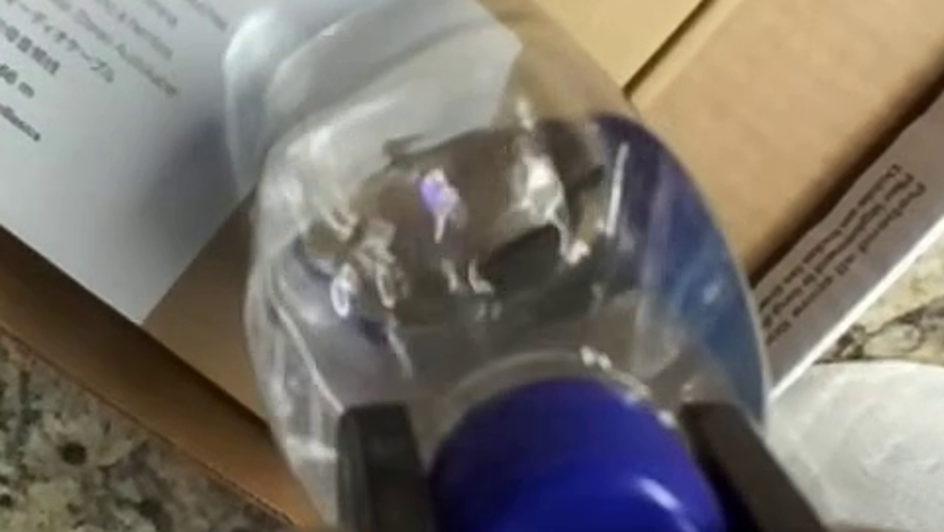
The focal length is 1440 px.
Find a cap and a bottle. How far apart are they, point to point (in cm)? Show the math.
Cap: at (577, 519), depth: about 13.8 cm
Bottle: at (499, 287), depth: about 18.4 cm
Gap in the image plane: about 2.5 cm
Depth gap = 18.4 - 13.8 = 4.6 cm
Total distance = sqrt(gap in the image plane^2 + depth gap^2) = sqrt(2.5^2 + 4.6^2) = 5.2 cm
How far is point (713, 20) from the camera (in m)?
0.30
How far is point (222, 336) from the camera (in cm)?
32.6
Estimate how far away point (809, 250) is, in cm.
33.1
